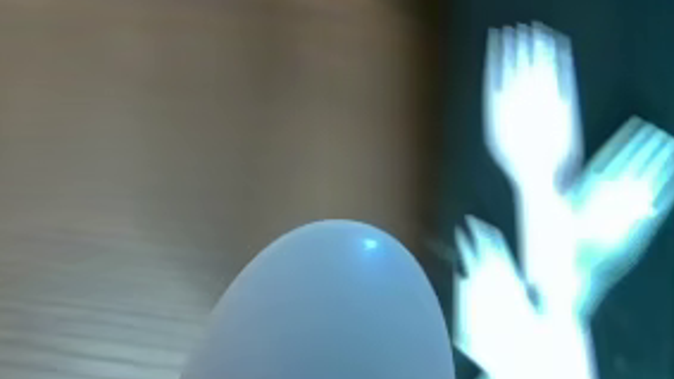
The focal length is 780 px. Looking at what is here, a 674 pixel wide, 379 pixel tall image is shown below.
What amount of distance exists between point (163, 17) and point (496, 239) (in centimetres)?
14.8

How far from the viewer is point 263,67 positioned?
0.922 ft

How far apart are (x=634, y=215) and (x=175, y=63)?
0.181 m

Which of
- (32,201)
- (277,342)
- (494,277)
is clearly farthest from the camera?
(494,277)

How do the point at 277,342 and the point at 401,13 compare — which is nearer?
the point at 277,342

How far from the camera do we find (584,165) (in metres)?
0.297

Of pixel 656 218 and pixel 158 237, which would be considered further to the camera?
pixel 656 218

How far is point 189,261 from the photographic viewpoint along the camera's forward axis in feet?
0.922

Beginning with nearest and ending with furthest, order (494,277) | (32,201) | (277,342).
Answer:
(277,342) → (32,201) → (494,277)

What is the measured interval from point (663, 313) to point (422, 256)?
0.314 feet

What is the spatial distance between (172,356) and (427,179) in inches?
4.51

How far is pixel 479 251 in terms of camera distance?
29.4cm

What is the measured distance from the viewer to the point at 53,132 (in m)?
0.272

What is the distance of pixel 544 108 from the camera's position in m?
0.294

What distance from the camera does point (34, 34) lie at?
0.270 m

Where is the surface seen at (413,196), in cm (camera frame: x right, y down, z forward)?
(2.8, 0.3, 29.0)

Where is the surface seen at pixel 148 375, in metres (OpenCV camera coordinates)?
(-0.070, 0.068, 0.281)

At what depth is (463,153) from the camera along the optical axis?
29.2cm

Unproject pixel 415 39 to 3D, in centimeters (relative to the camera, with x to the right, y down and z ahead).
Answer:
(2.8, -5.5, 28.8)

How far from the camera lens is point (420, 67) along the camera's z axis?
0.946 ft

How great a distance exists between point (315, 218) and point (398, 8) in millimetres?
83

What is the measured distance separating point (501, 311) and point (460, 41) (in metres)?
0.102
